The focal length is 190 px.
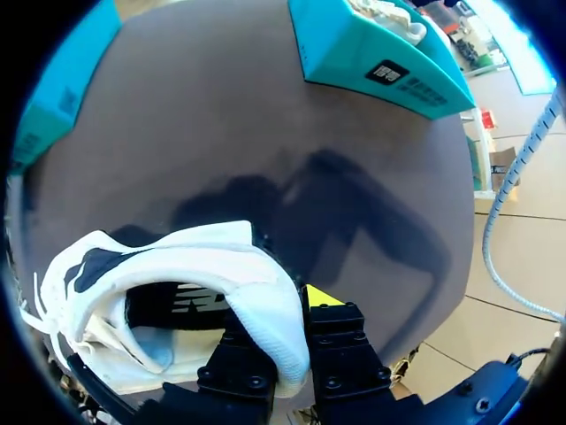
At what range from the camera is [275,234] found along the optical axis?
0.223m

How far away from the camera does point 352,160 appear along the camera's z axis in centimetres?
25.3

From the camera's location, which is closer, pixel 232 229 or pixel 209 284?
pixel 209 284

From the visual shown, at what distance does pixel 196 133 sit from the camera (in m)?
0.185

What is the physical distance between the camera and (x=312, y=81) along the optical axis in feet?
0.739

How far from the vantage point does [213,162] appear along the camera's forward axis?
195 millimetres

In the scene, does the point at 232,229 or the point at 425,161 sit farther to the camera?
the point at 425,161

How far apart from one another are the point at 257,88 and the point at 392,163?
24.3 centimetres

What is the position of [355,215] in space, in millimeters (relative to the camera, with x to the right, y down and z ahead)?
(87, -3, 259)

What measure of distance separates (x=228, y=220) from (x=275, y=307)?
0.155 m

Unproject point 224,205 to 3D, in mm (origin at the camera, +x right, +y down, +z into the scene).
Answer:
(-82, -13, 202)

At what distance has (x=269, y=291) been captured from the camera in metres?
0.073

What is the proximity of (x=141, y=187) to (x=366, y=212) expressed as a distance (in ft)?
1.015

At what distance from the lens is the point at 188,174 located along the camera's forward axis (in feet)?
0.611

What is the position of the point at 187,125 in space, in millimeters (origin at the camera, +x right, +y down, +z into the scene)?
(-131, -113, 180)

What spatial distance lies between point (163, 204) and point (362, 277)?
0.973 feet

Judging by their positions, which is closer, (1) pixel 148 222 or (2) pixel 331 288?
(1) pixel 148 222

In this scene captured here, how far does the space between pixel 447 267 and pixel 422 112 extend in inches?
16.09

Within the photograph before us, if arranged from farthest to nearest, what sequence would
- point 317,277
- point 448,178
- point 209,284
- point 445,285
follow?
point 445,285, point 448,178, point 317,277, point 209,284

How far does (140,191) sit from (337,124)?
280 mm

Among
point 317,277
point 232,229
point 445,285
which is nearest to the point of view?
point 232,229

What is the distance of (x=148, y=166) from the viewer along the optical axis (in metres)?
0.167

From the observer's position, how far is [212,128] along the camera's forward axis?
191 mm
